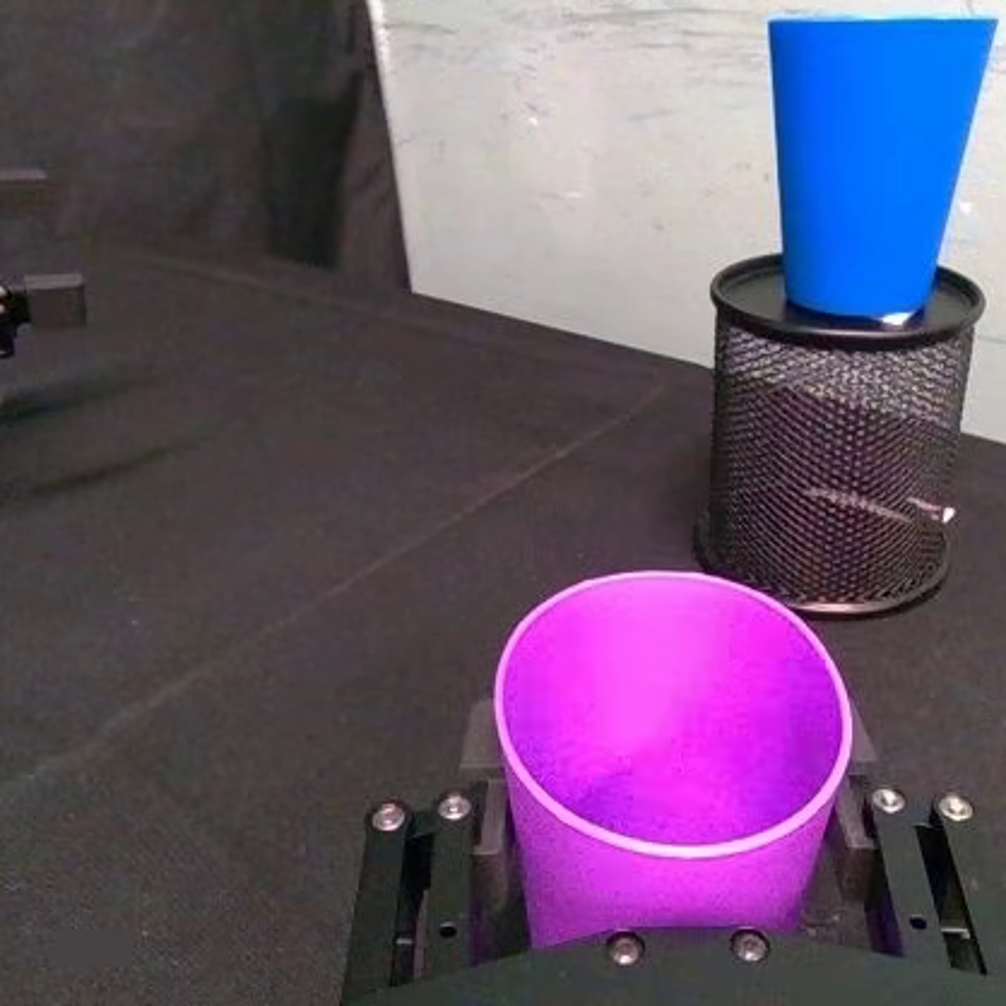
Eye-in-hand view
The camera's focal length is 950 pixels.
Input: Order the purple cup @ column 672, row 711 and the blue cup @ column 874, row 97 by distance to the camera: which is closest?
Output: purple cup
